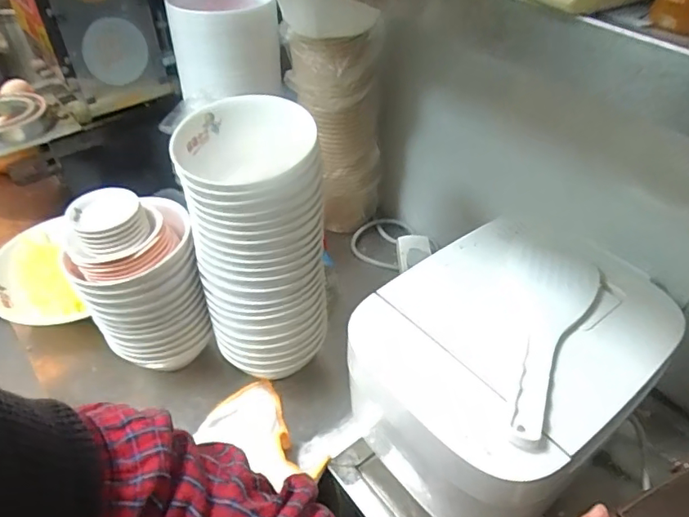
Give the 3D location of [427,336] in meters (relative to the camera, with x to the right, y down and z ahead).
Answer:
(0.079, 0.074, 0.497)

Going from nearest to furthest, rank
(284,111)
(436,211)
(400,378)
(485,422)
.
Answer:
(485,422), (400,378), (284,111), (436,211)

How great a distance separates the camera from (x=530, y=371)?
1.518 ft

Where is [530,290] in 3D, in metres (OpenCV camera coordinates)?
(0.187, 0.032, 0.528)

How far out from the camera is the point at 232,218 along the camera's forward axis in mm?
501

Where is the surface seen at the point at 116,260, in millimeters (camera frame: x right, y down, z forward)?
(-239, 2, 549)

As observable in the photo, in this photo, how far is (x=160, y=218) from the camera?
59.5cm

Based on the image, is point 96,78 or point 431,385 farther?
point 96,78

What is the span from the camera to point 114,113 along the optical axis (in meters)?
0.835

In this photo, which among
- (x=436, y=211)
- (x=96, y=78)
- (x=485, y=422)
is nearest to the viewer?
(x=485, y=422)

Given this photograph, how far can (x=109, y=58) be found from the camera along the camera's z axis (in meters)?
0.734

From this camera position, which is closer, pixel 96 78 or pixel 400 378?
pixel 400 378

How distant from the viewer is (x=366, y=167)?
0.841 m

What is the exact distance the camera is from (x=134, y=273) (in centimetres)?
54.9

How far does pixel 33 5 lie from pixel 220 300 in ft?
1.624

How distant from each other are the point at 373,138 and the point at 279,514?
0.603m

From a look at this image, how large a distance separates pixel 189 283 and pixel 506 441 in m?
0.386

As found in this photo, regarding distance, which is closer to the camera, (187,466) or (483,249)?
(187,466)

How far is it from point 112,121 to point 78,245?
14.68 inches

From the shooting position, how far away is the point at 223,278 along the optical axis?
22.14 inches

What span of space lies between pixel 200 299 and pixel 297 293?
14.1 centimetres

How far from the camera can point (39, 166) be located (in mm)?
910

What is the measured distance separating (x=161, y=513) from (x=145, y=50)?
70.0 cm
